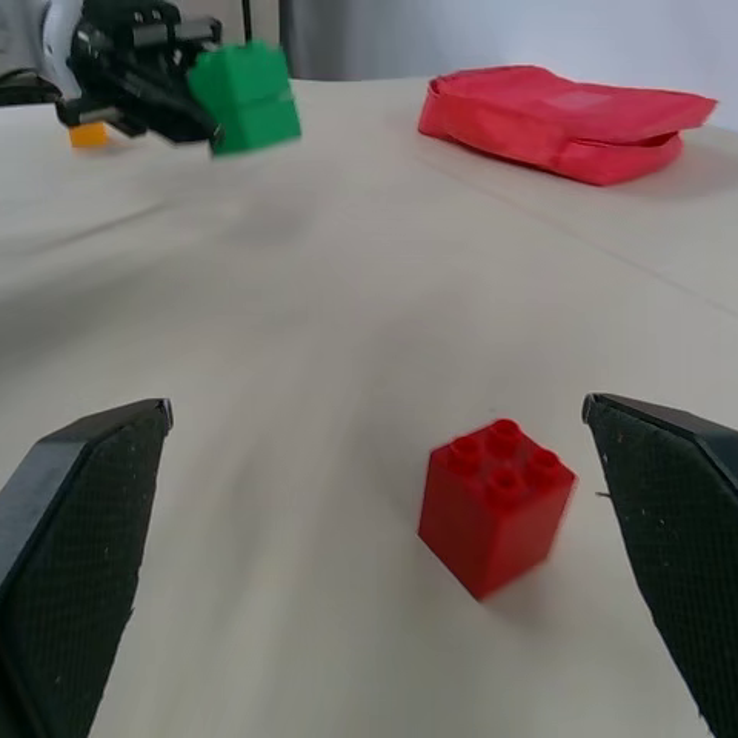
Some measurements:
Is the breadth of the red cube smaller than 20 millimetres?
no
depth of the red cube
approx. 161 millimetres
